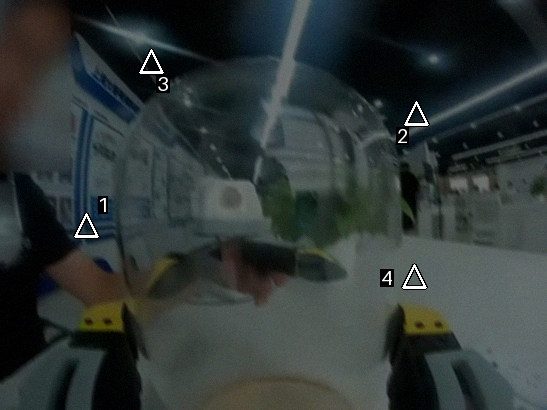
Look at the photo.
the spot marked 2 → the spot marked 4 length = 13.0ft.
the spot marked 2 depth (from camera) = 10.6ft.
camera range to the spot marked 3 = 7.1ft.
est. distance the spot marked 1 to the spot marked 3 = 7.1ft.
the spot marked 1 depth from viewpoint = 5.0ft.
